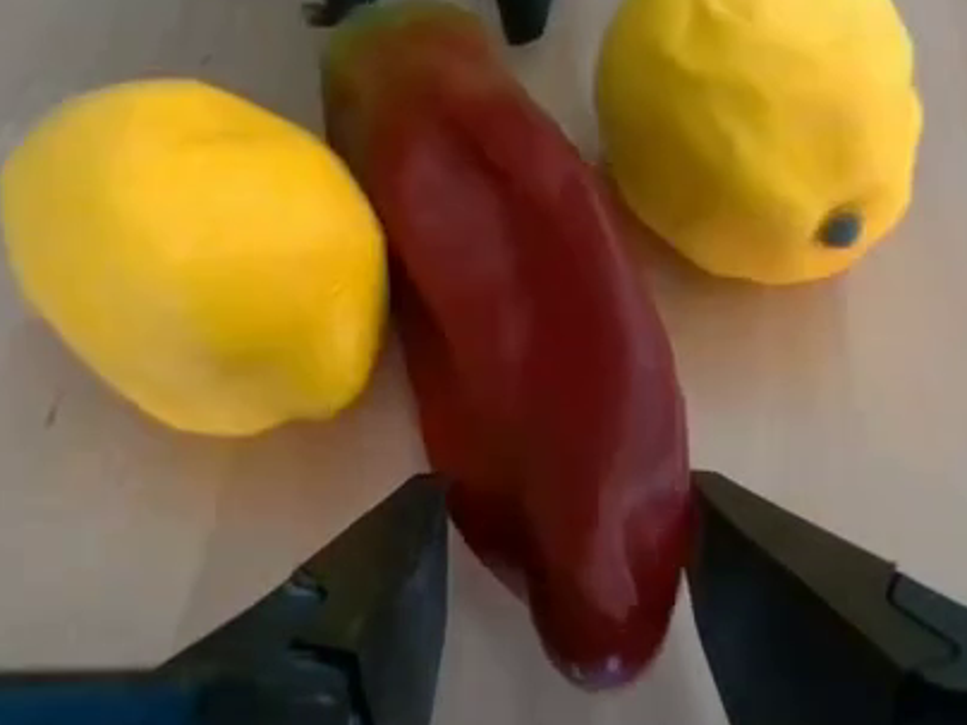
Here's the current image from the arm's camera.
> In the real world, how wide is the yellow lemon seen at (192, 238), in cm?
Maybe 5.8 cm.
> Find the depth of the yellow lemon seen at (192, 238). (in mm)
It's 102 mm away.
